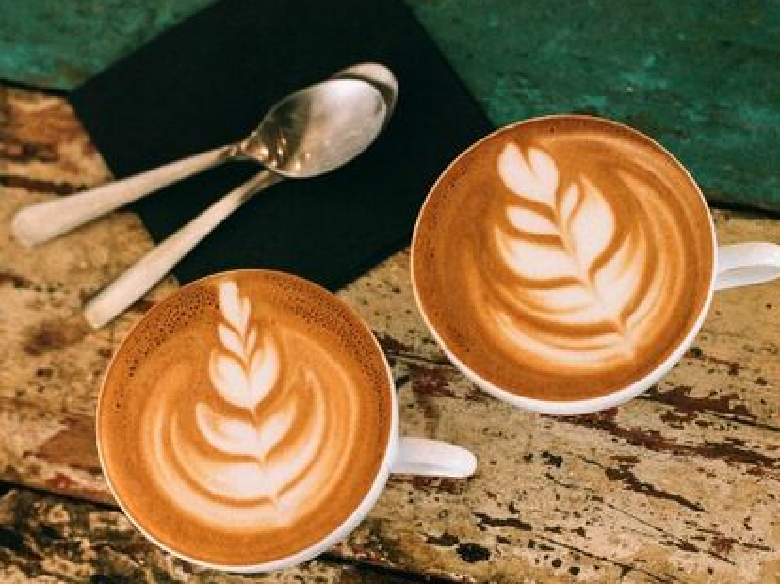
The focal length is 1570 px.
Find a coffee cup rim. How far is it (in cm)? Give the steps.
Location: (325, 539)
Edge pixels: (102, 377), (377, 498)
Size in the image = sqrt((377 - 102)^2 + (498 - 377)^2) = 300 px
Actual size: about 9.3 cm
Depth = focal length * actual size / size in the image = 1570 * 9.3 / 300 = 48.7 cm
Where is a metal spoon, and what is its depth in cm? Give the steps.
Location: (262, 147)
Edge pixels: (14, 234), (383, 102)
Size in the image = sqrt((383 - 14)^2 + (234 - 102)^2) = 392 px
Actual size: about 13.9 cm
Depth = focal length * actual size / size in the image = 1570 * 13.9 / 392 = 55.7 cm
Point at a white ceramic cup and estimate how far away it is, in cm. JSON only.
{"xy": [724, 275], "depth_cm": 50.4}
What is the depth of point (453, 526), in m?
0.536
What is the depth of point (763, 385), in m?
0.533
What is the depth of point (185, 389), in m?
0.504
